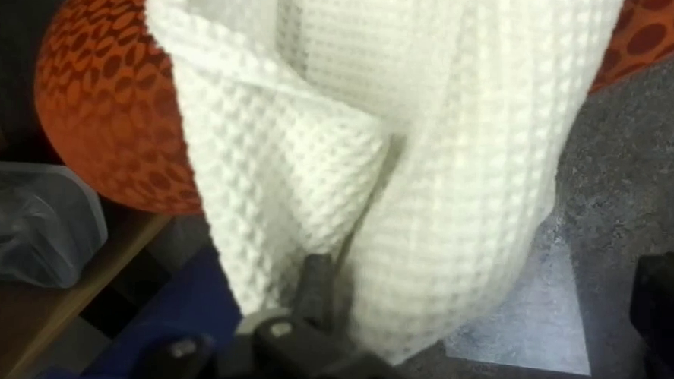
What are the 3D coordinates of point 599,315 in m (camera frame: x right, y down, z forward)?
(0.676, 0.325, 1.387)

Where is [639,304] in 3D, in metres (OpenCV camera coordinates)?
(0.084, 0.032, 0.149)

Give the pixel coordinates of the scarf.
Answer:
(446,133)

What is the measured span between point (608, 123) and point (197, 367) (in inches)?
47.46

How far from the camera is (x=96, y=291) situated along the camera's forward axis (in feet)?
4.380

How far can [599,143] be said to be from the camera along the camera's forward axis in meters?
1.169

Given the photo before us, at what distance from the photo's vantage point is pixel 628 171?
1178 mm

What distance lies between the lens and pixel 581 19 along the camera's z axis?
133 millimetres

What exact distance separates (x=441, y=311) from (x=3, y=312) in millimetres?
1371

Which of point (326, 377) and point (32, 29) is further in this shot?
point (32, 29)

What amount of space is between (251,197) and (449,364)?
1.641m

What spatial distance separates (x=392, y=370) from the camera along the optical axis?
9.3 centimetres

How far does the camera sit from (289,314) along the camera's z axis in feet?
0.397

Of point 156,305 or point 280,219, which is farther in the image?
point 156,305

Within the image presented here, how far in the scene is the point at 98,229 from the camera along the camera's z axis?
1.338 m

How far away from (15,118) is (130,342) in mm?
799

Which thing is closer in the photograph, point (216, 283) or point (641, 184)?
point (641, 184)

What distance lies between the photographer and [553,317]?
4.722 feet
